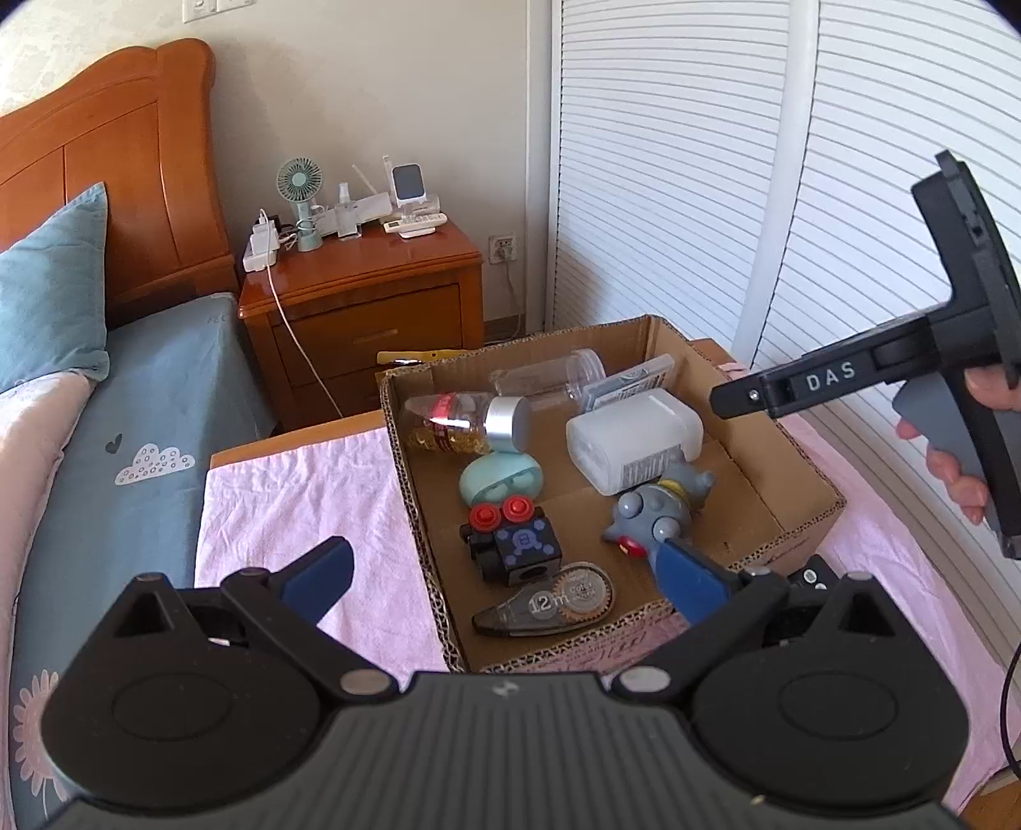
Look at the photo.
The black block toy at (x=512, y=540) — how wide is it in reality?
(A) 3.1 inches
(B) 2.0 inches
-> B
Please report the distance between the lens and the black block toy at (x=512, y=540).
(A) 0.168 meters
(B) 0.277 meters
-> B
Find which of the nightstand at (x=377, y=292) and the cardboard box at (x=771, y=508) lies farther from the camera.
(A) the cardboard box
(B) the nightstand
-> B
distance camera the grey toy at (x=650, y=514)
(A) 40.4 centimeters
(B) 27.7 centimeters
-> B
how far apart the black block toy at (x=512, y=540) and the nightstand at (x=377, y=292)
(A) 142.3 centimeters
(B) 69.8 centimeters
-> B
